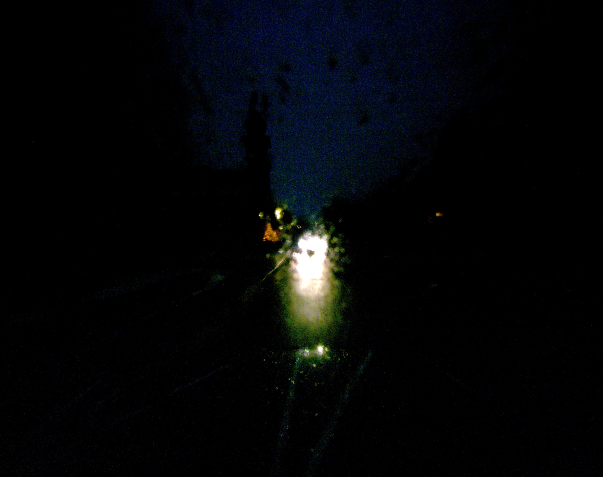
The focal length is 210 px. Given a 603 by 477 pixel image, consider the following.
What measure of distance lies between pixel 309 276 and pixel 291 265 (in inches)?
160

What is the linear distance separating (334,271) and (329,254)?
10.1m

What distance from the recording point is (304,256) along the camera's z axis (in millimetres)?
17960

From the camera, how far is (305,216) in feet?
114

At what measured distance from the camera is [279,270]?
11.0 metres

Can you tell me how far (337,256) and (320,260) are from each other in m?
3.08

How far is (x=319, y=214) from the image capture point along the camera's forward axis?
66.7m

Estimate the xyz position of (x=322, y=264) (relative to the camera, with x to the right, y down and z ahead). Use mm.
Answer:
(1258, 1459, 13372)

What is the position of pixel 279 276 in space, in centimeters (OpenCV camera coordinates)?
(-105, 158, 953)

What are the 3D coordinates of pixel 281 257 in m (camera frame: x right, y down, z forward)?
(-1.74, 1.34, 17.34)

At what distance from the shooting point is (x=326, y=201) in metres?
65.9

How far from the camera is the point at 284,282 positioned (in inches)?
315

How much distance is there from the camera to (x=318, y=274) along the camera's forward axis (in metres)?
9.68

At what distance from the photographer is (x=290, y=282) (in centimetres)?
810

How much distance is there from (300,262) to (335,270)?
4.17 metres

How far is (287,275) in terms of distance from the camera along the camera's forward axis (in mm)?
9614
